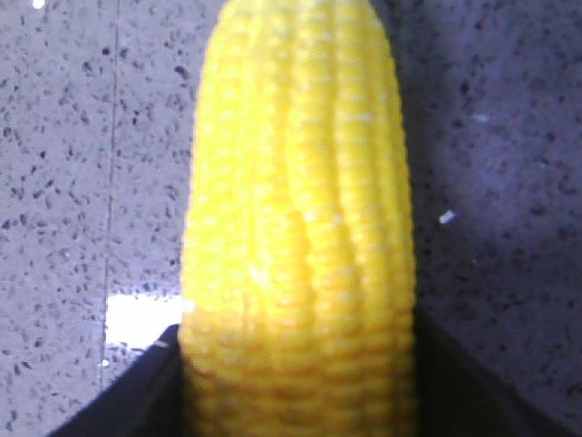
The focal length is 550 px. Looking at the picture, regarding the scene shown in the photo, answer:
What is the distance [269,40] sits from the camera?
0.10 m

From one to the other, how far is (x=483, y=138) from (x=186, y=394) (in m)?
0.09

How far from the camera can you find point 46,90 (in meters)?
0.15

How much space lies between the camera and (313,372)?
91 millimetres

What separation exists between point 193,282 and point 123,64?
0.260ft

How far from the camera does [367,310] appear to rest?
3.69 inches

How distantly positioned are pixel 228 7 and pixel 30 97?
7.7cm

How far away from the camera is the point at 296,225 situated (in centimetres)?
9.4

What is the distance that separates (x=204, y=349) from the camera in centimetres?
9.5

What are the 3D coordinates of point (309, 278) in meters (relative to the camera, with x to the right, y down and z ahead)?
(0.003, 0.010, 0.092)

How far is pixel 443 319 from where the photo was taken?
13.4 centimetres

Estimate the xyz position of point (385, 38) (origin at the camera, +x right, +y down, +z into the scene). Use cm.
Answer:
(1.9, -3.6, 11.1)

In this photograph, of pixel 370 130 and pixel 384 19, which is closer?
pixel 370 130

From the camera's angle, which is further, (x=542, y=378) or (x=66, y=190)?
(x=66, y=190)

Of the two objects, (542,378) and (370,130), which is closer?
(370,130)

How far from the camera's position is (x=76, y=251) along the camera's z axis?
15.4 centimetres

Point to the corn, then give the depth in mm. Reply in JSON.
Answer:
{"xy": [299, 181], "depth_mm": 95}

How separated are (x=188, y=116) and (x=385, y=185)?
0.224 feet
